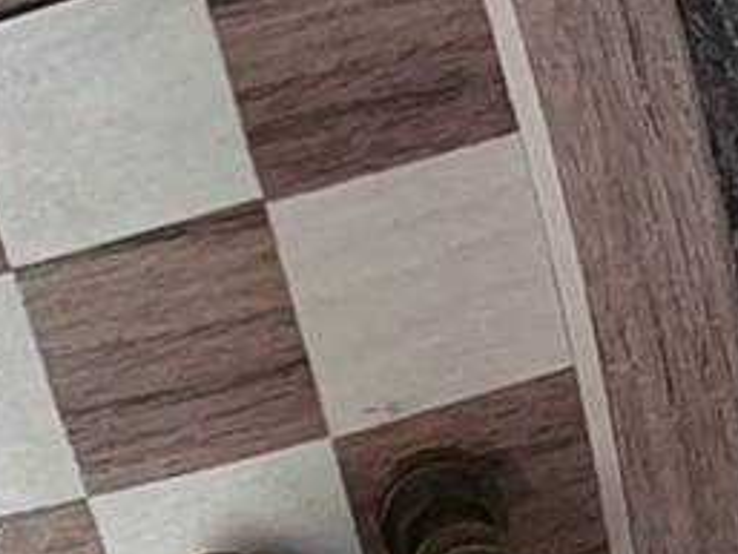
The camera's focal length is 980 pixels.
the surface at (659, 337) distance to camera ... 12.0 centimeters
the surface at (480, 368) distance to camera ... 11.8 centimeters
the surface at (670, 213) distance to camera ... 11.7 centimeters
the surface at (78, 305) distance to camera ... 11.1 centimeters
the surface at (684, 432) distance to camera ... 12.3 centimeters
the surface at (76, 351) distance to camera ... 11.2 centimeters
